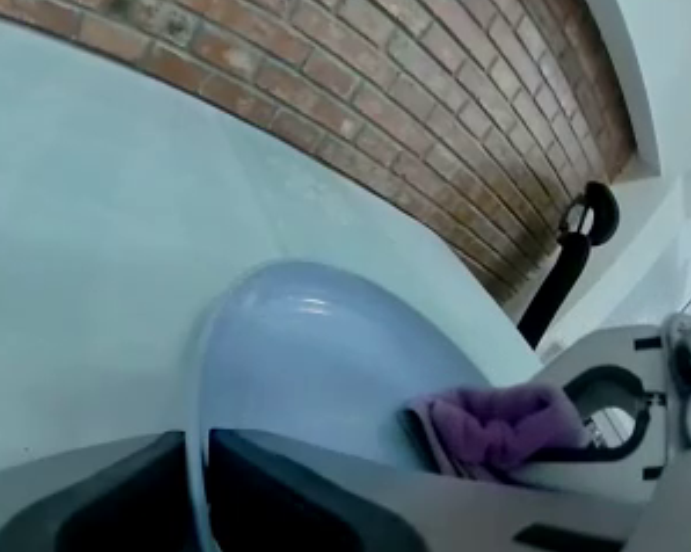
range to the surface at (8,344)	3.2 inches
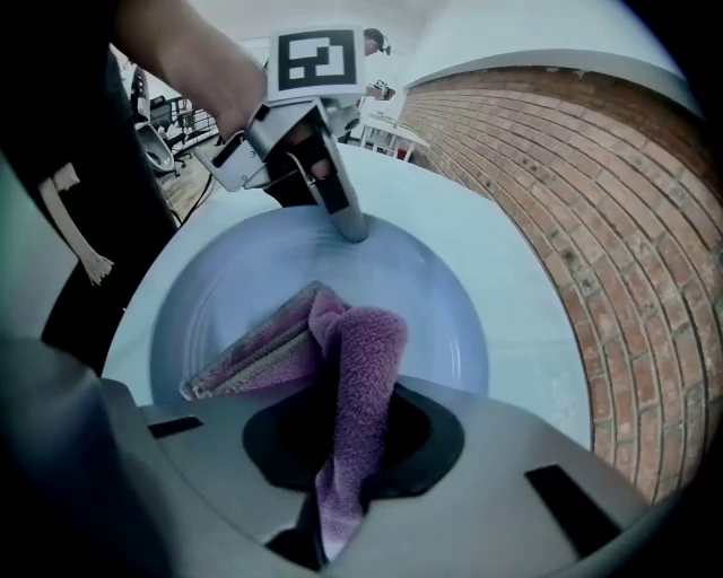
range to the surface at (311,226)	6.0 inches
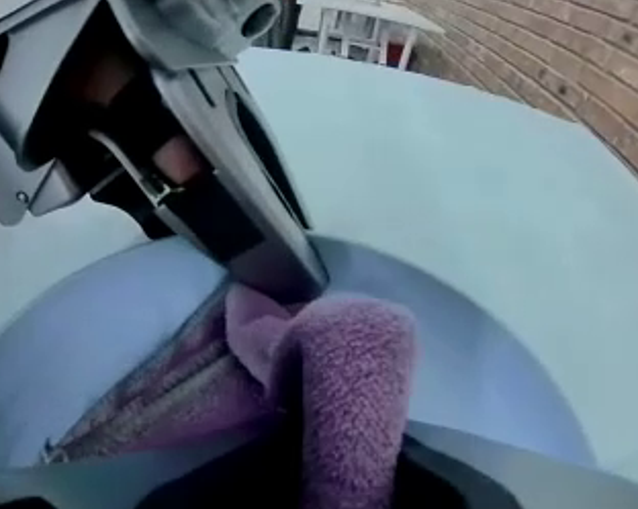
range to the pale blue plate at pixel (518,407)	4.3 inches
